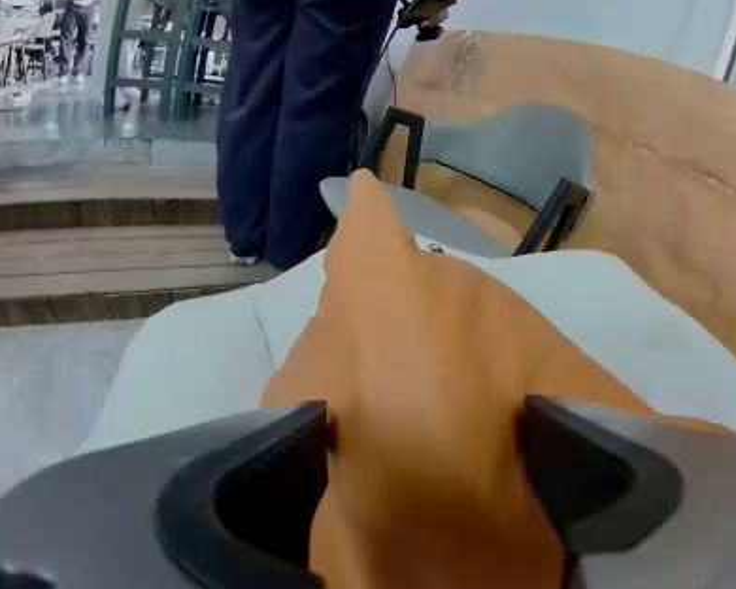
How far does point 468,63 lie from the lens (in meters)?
0.758

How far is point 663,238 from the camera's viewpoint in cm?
40.7

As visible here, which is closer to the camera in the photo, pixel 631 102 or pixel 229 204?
pixel 631 102

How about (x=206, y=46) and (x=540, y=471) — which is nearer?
(x=540, y=471)

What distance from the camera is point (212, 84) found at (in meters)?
1.423

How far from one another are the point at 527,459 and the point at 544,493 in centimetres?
1.2

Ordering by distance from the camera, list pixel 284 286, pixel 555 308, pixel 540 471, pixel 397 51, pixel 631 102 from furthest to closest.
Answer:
pixel 397 51
pixel 631 102
pixel 284 286
pixel 555 308
pixel 540 471

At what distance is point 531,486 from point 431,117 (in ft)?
3.806

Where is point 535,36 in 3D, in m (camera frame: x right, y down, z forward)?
(0.469, -0.770, 0.546)

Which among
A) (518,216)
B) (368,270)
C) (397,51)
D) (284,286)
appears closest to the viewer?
(368,270)

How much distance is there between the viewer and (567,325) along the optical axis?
0.821 feet

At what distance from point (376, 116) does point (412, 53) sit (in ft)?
1.107

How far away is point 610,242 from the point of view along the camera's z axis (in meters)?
0.516

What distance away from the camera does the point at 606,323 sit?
0.240 m

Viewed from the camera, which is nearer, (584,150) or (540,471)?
(540,471)

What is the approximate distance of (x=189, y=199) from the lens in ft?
2.909

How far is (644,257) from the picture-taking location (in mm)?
452

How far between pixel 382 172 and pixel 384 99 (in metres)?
0.385

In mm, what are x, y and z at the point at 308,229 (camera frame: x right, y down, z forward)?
(-154, -163, 719)

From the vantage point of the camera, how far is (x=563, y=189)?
12.72 inches

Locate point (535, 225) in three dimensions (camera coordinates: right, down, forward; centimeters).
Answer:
(24.2, -9.8, 35.9)

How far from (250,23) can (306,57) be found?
0.183m

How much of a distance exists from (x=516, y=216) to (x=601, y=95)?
0.408 m
